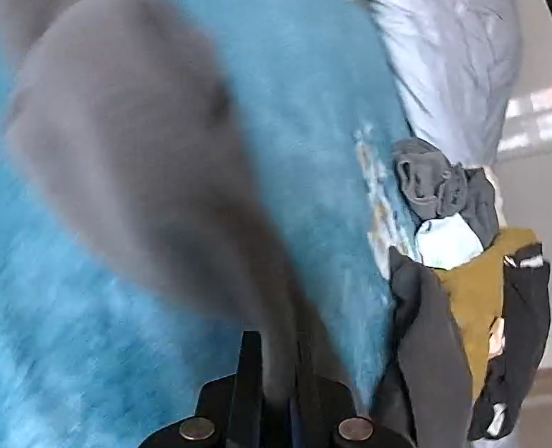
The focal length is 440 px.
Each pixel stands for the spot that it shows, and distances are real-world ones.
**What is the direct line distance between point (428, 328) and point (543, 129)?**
Just about 161 cm.

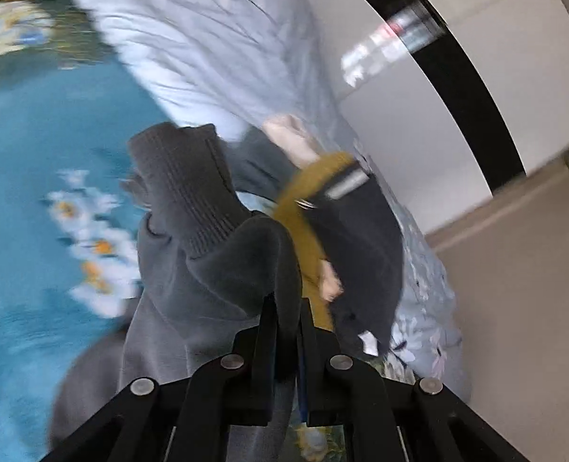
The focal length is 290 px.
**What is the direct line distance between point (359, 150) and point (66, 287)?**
Just about 117 cm.

